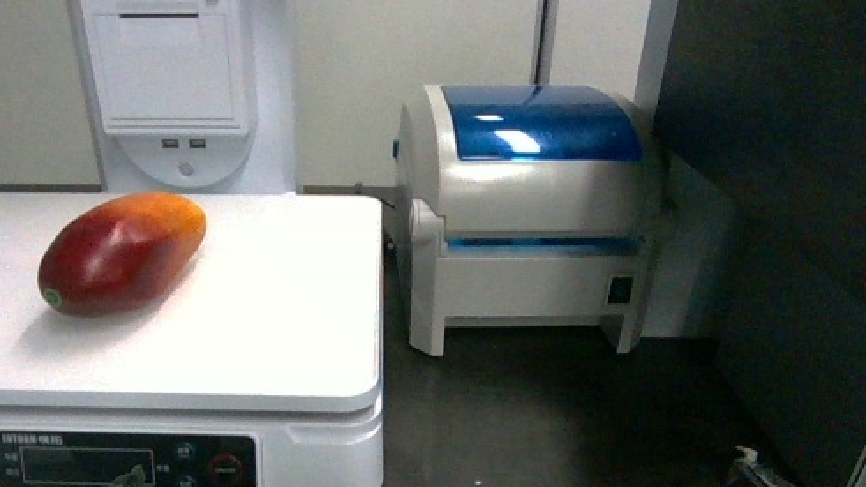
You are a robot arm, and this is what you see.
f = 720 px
Quick check: width of the mango at [122, 254]? In cm, please.
Width-wise, the mango at [122, 254] comes in at 6.6 centimetres.
depth check: the mango at [122, 254] vs the white-and-blue machine at [531, 214], which is farther
Of the two, the mango at [122, 254] and the white-and-blue machine at [531, 214], the farther is the white-and-blue machine.
Along its longest axis, how long is the mango at [122, 254]? In cm, please.
The actual length of the mango at [122, 254] is close to 9.9 centimetres.
